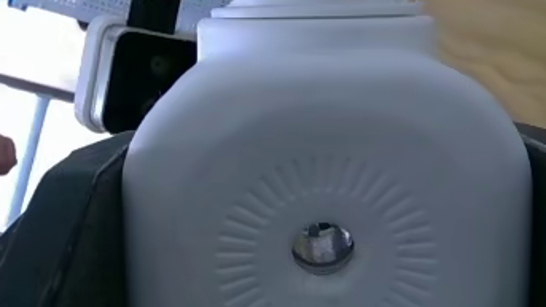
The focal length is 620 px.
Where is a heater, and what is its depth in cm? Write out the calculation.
Location: (319, 240)
Edges: (134, 136), (519, 136)
Span in the image = 519 − 134 = 385 px
Physical span ≈ 5.2 cm
Depth = focal length × physical span / span in the image = 620 × 5.2 / 385 = 8.4 cm
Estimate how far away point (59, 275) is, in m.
0.06
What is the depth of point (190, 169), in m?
0.08
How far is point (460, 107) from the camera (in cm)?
8.0
